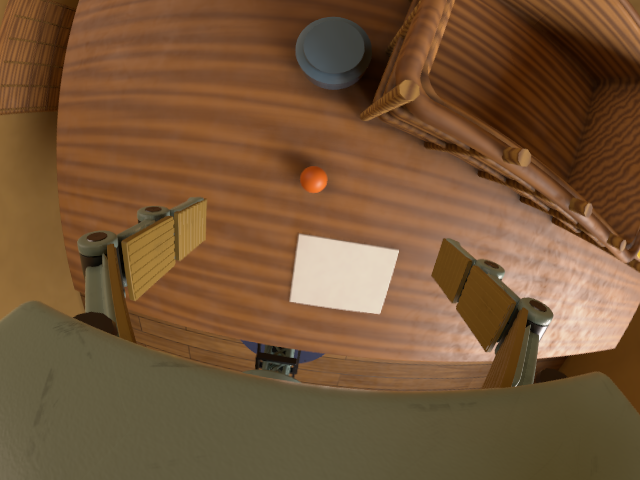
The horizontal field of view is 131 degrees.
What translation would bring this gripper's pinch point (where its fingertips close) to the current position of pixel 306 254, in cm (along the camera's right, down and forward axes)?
(-2.6, 2.7, 29.1)

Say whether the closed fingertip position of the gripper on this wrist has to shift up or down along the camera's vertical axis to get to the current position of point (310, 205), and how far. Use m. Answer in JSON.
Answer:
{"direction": "up", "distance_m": 0.056}

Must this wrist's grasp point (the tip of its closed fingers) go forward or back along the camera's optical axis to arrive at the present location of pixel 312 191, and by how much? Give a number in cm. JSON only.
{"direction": "forward", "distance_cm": 22.4}

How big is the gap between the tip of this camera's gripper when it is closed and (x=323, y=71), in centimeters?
26.6

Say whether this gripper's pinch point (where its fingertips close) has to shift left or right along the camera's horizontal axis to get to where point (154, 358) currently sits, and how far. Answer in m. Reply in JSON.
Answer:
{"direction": "left", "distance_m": 0.023}

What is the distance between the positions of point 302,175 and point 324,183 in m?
0.04

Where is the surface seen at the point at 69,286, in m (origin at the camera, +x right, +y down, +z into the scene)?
(-1.761, 0.327, 1.399)

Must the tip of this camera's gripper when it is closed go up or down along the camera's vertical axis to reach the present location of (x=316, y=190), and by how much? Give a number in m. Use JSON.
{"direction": "up", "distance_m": 0.074}

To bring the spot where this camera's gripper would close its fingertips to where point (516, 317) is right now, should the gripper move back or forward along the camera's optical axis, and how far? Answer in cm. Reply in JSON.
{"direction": "back", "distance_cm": 8.8}

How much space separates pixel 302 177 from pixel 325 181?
0.116ft

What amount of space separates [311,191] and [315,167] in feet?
0.12

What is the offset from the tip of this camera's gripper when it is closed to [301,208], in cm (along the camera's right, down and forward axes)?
(-3.4, -5.1, 26.7)

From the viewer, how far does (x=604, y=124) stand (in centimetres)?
31.1

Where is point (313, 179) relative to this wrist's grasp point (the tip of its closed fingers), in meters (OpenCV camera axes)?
(-0.012, -0.088, 0.209)

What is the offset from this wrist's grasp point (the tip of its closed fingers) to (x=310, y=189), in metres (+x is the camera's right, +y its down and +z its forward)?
(-0.017, -0.075, 0.220)

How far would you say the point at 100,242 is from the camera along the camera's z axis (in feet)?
0.32

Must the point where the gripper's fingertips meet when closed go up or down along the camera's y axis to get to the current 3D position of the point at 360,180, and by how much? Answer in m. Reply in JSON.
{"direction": "up", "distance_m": 0.096}

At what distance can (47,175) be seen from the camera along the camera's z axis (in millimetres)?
1085

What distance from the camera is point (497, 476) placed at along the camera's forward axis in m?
0.02

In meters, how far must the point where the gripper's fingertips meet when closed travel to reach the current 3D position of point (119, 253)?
0.13
